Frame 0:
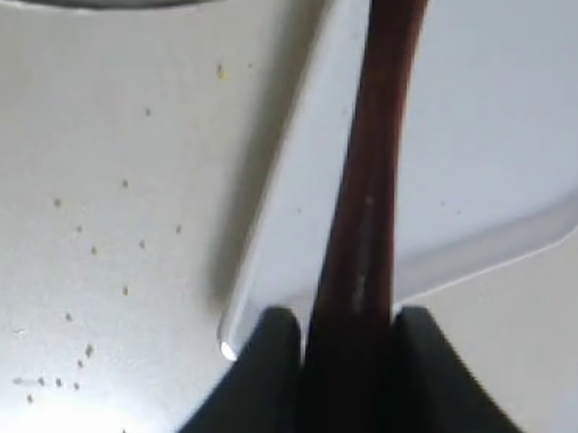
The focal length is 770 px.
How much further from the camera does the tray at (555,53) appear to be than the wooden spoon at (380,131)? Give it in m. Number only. 0.214
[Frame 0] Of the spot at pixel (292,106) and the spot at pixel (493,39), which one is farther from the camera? spot at pixel (493,39)
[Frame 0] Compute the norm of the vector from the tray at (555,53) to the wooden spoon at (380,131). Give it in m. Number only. 0.244
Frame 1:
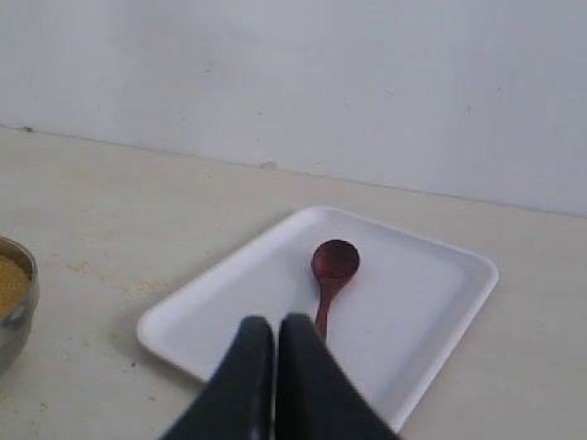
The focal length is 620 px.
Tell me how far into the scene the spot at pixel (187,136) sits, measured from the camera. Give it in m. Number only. 0.734
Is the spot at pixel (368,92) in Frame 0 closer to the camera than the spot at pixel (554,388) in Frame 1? Yes
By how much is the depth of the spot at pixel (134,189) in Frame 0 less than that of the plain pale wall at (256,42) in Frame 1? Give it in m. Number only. 0.418
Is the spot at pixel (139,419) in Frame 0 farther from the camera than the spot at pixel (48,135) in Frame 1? No
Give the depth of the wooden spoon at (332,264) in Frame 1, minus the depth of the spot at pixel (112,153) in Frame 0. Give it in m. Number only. 0.305
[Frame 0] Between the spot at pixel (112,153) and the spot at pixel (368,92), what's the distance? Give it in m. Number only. 0.128
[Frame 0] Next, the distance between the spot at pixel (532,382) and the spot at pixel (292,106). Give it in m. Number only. 0.512
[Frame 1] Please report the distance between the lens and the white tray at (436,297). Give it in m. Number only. 0.513
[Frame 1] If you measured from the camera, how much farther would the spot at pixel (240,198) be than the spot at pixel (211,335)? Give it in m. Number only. 0.199
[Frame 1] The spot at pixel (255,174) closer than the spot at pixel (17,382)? No
